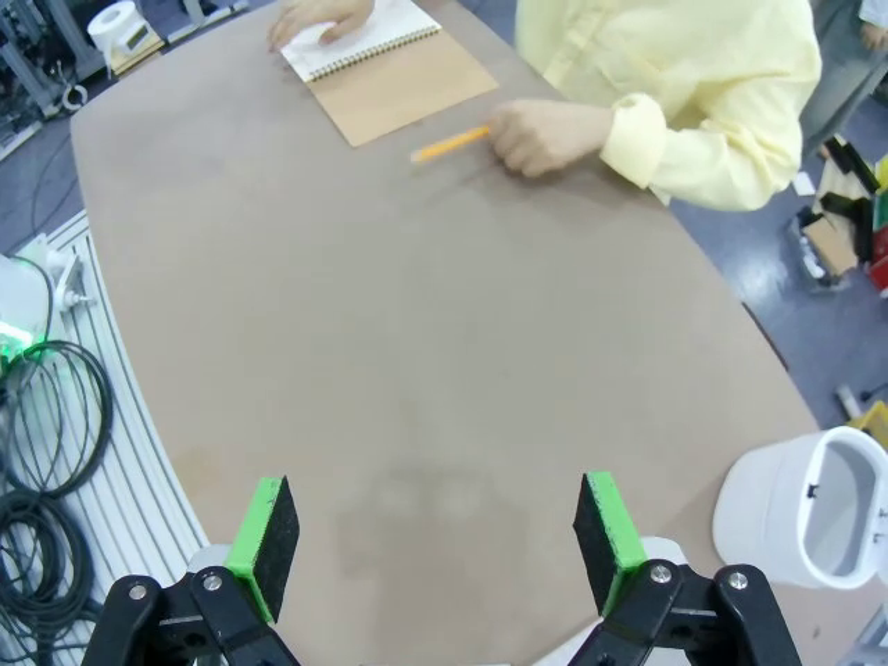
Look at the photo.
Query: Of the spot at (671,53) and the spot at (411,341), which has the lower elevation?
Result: the spot at (411,341)
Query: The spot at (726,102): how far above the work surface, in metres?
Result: 0.096 metres
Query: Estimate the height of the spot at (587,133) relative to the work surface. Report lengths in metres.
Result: 0.067 metres
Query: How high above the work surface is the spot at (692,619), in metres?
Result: 0.355 metres
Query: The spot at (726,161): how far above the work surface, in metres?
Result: 0.072 metres
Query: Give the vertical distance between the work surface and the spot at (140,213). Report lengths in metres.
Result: 0.000 metres
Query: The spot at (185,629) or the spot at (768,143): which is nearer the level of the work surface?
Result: the spot at (768,143)
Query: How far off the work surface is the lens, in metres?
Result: 0.448 metres
